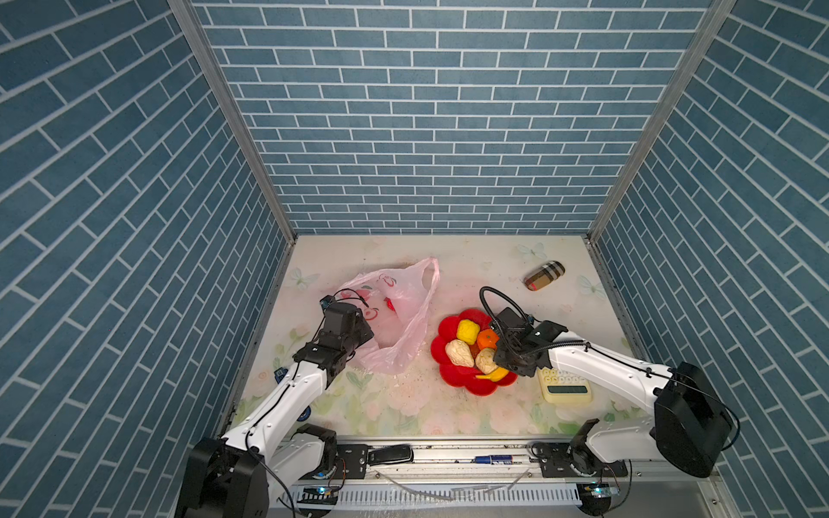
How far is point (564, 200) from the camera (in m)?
1.146
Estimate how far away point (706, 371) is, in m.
0.770
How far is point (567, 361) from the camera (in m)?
0.560
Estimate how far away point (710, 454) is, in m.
0.425
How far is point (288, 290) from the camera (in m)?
1.080
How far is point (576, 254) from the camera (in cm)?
120.7
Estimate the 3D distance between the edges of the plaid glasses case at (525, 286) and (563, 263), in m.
0.171
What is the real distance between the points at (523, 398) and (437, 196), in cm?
69.9
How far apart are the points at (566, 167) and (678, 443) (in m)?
0.835
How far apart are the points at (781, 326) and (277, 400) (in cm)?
91.7
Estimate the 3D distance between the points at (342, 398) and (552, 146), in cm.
95.9
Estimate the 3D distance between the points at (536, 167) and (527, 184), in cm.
6.6
